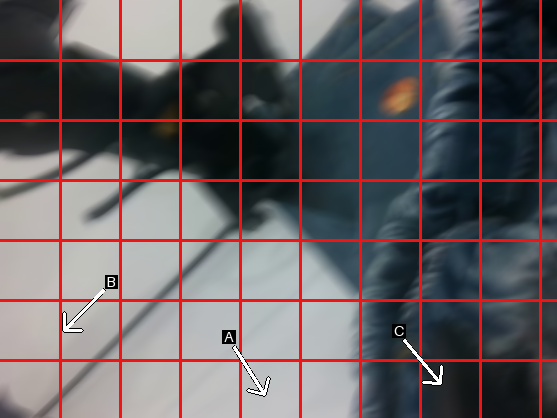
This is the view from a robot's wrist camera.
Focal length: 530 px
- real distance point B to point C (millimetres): 558
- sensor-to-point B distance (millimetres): 579
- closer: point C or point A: point C
